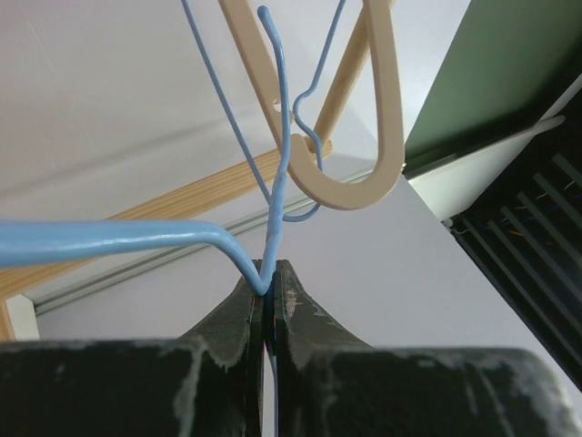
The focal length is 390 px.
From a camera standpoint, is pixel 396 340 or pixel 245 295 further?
pixel 396 340

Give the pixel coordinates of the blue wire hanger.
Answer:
(65, 244)

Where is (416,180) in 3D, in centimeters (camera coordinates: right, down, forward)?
(51.8, -15.7, 165.6)

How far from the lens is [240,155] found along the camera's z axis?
2.476ft

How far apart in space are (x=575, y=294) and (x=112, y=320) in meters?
2.207

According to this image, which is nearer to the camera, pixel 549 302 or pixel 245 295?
pixel 245 295

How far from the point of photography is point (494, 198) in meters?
2.323

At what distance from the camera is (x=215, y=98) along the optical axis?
2.008ft

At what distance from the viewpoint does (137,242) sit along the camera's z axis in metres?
0.065

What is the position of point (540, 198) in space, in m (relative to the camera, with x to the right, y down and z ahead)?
(1.280, -0.105, 2.056)

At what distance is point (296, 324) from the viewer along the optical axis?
8.5 cm

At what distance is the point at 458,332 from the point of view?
2.861 ft

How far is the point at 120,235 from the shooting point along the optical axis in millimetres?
62

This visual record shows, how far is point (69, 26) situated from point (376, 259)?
756mm

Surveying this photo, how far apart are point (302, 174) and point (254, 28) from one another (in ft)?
0.293

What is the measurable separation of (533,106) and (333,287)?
141.4cm

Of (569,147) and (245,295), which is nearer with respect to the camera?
(245,295)

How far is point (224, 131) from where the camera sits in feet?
2.228
